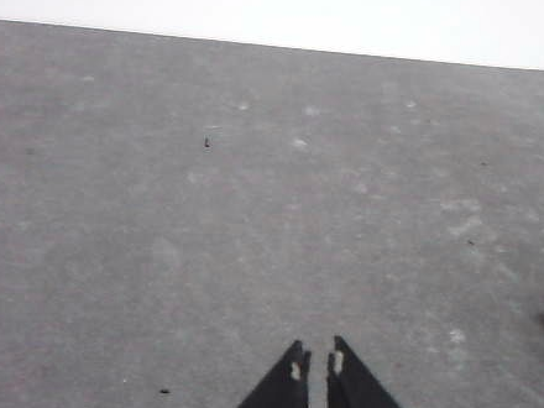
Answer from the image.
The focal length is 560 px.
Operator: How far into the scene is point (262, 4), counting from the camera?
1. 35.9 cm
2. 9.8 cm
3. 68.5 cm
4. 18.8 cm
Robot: 3
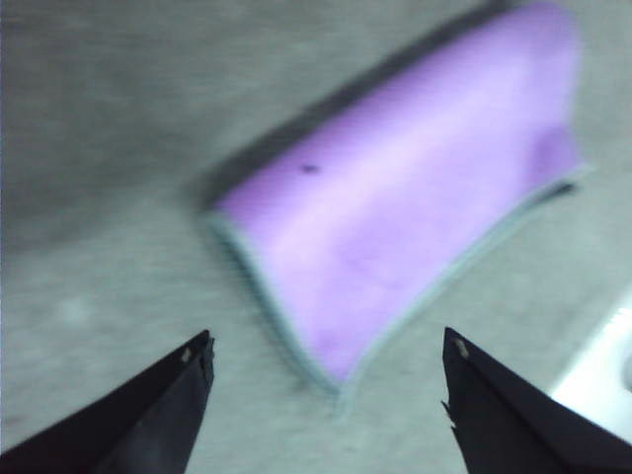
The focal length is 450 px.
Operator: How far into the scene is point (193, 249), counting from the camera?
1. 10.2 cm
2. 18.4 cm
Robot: 2
